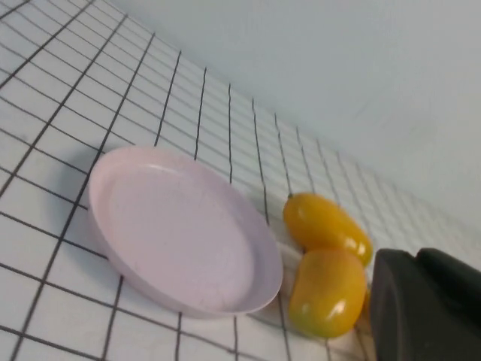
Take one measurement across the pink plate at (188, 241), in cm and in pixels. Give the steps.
Physical size ≈ 17.9 cm
Edges: (93, 169), (269, 301)
Size in pixels = √((269 − 93)² + (301 − 169)²) = 220 px
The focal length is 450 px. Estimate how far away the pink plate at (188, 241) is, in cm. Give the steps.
Distance = focal length × physical size ÷ size in pixels = 450 × 17.9 ÷ 220 = 36.6 cm
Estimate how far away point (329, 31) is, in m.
0.693
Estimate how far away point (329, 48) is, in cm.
70.8
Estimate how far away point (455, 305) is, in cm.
8.5
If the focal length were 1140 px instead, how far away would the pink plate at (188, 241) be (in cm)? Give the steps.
Distance = focal length × physical size ÷ size in pixels = 1140 × 17.9 ÷ 220 = 92.8 cm
